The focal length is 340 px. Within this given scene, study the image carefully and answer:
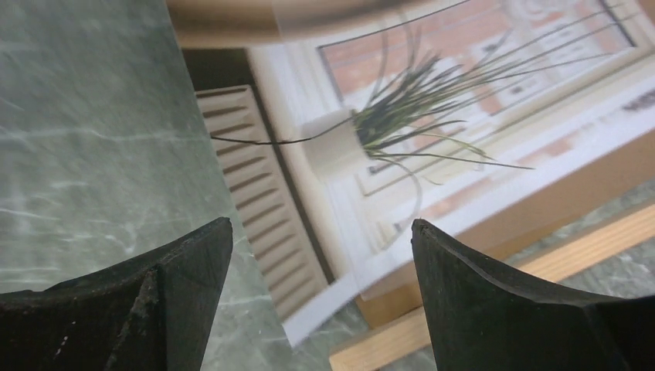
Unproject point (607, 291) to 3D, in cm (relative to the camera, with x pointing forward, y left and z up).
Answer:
(25.2, -20.8, -8.2)

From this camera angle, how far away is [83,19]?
288 millimetres

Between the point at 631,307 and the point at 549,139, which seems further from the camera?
the point at 549,139

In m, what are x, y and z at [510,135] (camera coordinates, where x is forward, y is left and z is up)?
(0.267, -0.142, 0.039)

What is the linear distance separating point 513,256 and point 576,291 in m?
0.198

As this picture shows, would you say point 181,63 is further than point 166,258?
Yes

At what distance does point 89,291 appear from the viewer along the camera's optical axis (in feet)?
0.224

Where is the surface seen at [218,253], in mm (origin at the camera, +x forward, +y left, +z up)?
(130, 45, -27)

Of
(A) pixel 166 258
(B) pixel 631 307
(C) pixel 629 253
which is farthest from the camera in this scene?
(C) pixel 629 253

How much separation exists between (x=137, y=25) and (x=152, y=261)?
27.8 centimetres

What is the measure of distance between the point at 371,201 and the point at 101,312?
203mm

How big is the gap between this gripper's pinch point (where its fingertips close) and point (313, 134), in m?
0.125

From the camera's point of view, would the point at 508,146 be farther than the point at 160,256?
Yes

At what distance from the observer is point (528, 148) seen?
26.6 centimetres

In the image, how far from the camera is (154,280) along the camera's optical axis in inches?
3.33

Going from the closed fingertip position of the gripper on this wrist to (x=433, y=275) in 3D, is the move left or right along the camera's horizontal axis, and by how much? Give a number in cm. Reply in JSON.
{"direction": "right", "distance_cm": 4.0}

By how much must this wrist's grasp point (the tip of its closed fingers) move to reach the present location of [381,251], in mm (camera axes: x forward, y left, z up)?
(98, -41, -31)

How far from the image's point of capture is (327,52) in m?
0.276

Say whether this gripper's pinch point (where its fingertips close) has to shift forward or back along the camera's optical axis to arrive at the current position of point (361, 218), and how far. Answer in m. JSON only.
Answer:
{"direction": "forward", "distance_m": 0.102}

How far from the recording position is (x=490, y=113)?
0.271m

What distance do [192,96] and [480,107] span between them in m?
0.237

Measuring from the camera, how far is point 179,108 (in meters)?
0.274

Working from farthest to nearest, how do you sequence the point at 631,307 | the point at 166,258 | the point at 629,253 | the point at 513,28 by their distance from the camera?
the point at 513,28
the point at 629,253
the point at 166,258
the point at 631,307

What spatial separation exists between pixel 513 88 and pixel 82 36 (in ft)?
1.207

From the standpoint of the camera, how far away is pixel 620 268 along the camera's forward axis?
0.837 ft

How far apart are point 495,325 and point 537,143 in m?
0.242

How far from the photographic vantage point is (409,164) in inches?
10.29
